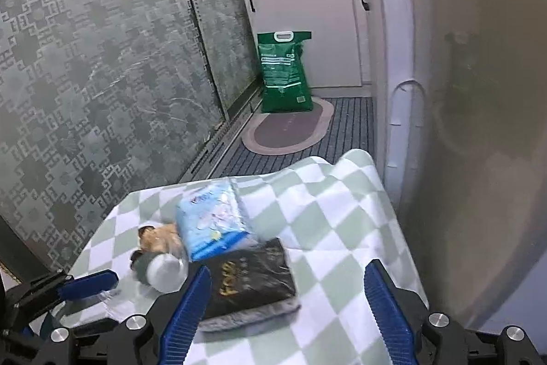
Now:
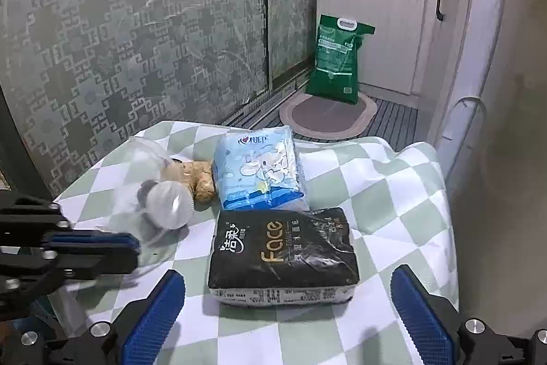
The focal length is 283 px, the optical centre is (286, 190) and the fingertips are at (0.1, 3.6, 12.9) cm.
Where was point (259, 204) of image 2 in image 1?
[216, 249]
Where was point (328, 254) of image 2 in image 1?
[270, 278]
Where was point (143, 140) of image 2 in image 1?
[119, 214]
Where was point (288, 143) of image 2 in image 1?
[229, 193]
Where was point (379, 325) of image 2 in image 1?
[323, 323]
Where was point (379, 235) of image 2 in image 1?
[318, 249]
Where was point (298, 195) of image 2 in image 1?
[244, 234]
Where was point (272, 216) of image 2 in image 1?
[225, 258]
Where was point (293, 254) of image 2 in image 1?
[243, 285]
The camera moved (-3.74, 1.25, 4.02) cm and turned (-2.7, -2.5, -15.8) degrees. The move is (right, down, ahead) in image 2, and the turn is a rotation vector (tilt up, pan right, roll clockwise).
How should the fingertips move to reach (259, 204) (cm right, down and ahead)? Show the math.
Same point in image 1: (216, 249)
Lens distortion: too large to triangulate
Depth ≈ 17.3 cm
Right of the camera = (x − centre x) × depth / focal length = (259 − 286) × 17.3 / 283 = -1.7 cm
Down from the camera = (y − centre y) × depth / focal length = (204 − 190) × 17.3 / 283 = 0.9 cm
Offset = (right, down, depth) − fingertips = (-1.7, 0.9, 17.3) − (0.1, 3.6, 12.9) = (-1.8, -2.7, 4.4) cm
If I closed now, would that point be between the fingertips? no
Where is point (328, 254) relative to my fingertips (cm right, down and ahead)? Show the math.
Same point in image 1: (270, 278)
Lens distortion: small
Without the rotation = (270, 278) rotated by (2.7, 2.5, 15.8) degrees = (261, 258)
Parallax in x = 261 − 328 = -67 px
Pixels from centre = 261 − 286 = -25 px
Depth = (focal length × move right − pixels from centre × move ahead) / parallax = (283 × (-3.74) − (-25) × 4.02) / (-67) = (-1058.42 − (-100.5)) / (-67) = -957.92 / (-67) = 14.3 cm
Right of the camera = (x − centre x) × depth / focal length = (328 − 286) × 14.3 / 283 = 2.1 cm
Down from the camera = (y − centre y) × depth / focal length = (254 − 190) × 14.3 / 283 = 3.2 cm
Offset = (right, down, depth) − fingertips = (2.1, 3.2, 14.3) − (0.1, 3.6, 12.9) = (2.0, -0.4, 1.4) cm
If I closed now, would that point be between the fingertips? maybe
